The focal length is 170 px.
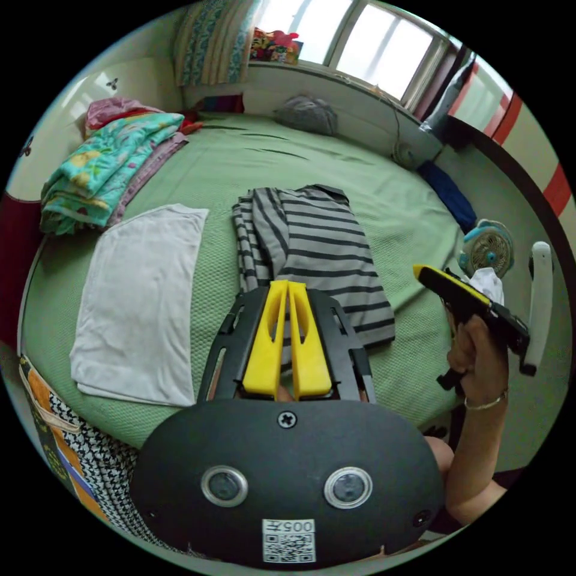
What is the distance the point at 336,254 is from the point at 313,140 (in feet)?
2.92

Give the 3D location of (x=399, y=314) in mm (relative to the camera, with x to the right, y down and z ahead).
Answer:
(266, 55, 351)

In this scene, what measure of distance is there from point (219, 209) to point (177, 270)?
0.19m

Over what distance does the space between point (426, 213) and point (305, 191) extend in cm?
75.0

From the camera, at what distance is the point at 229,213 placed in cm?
36.1

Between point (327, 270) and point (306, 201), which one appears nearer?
point (327, 270)

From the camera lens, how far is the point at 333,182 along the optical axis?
530mm

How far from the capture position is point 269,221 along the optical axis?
1.068ft

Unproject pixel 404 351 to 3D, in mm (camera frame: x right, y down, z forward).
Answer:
(269, 140, 323)

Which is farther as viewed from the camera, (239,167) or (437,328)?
(239,167)

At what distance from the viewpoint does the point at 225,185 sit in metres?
0.41

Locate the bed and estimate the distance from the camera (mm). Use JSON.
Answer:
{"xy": [372, 180], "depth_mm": 657}

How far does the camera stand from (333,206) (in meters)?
0.41

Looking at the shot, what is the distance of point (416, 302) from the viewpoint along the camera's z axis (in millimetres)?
374

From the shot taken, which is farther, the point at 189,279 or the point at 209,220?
the point at 209,220

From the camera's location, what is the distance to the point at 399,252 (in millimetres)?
450

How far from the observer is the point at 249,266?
0.27 metres

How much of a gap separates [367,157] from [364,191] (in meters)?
0.60
